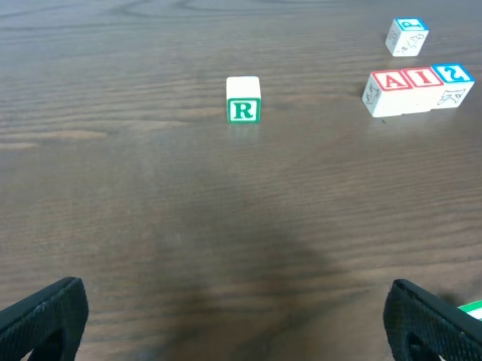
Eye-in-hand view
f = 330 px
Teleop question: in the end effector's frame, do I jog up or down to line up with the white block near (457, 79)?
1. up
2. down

1

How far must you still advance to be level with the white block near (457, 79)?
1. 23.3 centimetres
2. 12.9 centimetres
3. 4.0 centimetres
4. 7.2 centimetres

1

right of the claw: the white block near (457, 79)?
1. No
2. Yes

2

